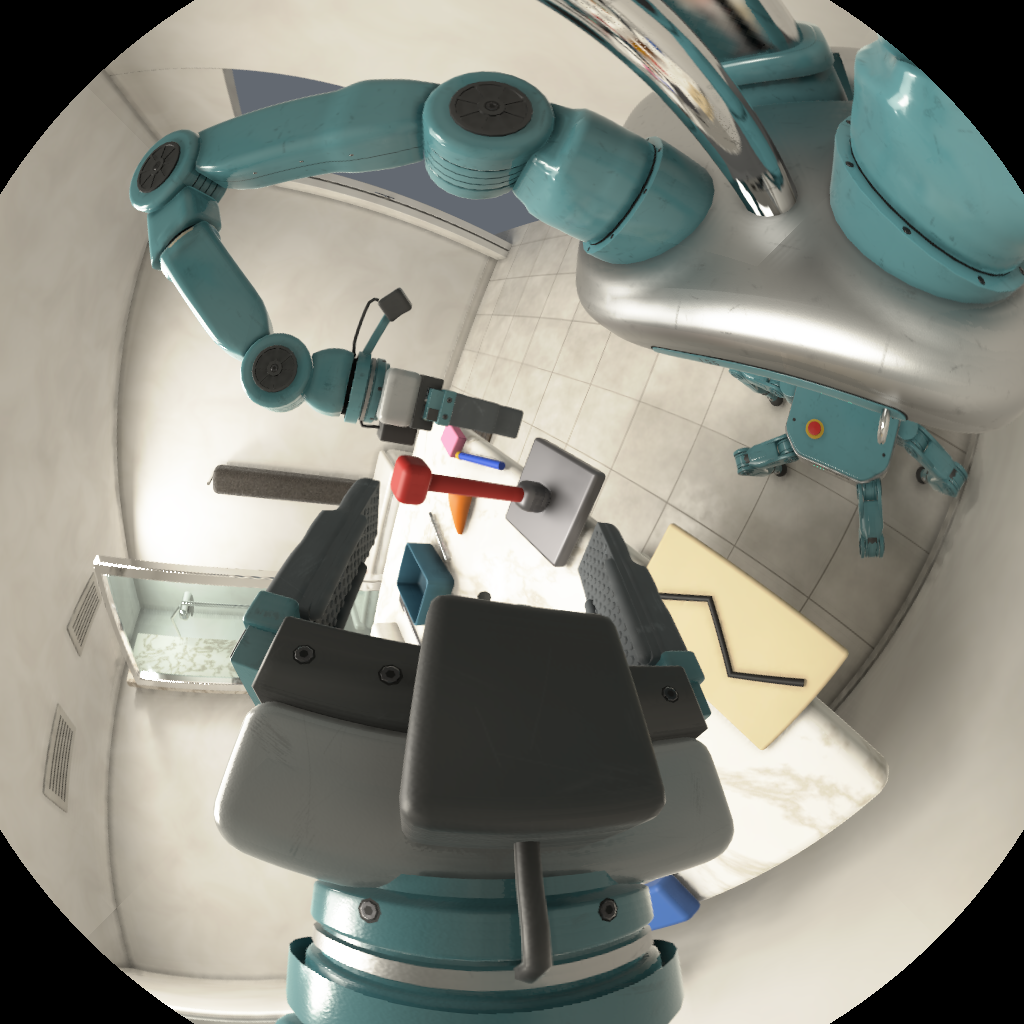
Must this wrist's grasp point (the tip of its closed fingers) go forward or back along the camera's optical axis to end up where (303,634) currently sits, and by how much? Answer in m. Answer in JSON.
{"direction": "back", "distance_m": 0.095}

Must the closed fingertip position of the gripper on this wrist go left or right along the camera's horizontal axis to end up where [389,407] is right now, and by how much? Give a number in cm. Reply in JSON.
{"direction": "left", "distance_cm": 9.3}

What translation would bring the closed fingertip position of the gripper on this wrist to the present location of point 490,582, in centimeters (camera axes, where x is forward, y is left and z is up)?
(33.5, 1.8, -9.0)

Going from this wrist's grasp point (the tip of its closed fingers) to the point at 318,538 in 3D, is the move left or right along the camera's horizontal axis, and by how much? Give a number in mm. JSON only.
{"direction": "left", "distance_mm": 49}

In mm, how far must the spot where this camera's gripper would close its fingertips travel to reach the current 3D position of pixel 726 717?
239

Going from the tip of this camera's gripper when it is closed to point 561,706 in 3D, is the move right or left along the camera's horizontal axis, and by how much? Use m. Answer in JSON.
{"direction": "right", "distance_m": 0.018}

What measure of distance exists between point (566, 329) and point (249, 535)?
2734mm

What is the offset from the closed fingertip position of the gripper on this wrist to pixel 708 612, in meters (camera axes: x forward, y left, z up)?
(0.085, -0.162, -0.070)

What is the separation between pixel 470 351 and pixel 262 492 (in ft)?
6.05

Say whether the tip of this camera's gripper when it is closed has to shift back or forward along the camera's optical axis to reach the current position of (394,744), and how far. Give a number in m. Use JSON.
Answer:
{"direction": "back", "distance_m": 0.109}

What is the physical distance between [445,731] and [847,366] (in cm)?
27.7

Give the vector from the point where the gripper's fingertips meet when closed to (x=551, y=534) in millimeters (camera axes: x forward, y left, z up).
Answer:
(221, -53, -17)

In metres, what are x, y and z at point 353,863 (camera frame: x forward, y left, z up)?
(0.030, 0.022, -0.049)

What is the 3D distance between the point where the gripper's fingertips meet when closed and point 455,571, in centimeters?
43.3

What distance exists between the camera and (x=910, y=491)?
54.5 cm

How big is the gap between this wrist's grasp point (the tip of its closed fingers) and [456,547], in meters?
0.43

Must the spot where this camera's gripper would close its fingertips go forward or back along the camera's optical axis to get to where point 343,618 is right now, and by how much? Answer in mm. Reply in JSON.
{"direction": "back", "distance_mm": 51}

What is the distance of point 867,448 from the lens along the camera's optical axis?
50.7 cm

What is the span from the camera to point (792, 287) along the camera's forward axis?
162 mm

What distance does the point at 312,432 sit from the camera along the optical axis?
234.0 cm
